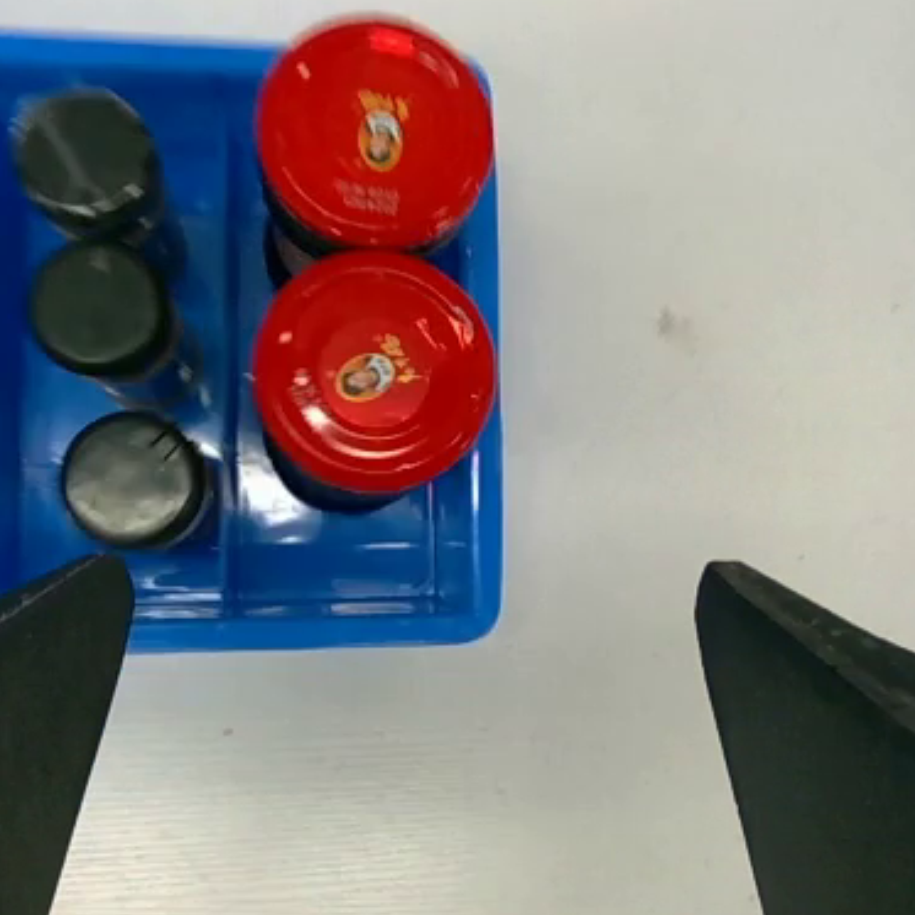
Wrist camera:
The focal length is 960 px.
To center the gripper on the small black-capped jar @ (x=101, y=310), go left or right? left
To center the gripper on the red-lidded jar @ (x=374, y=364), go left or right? left
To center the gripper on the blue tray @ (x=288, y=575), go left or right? left
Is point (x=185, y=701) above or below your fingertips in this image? below
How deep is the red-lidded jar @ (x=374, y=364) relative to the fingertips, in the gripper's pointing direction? 101 millimetres
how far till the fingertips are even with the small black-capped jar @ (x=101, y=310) 129 millimetres
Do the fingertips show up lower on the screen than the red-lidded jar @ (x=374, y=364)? yes
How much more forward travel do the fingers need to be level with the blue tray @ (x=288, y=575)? 128 millimetres
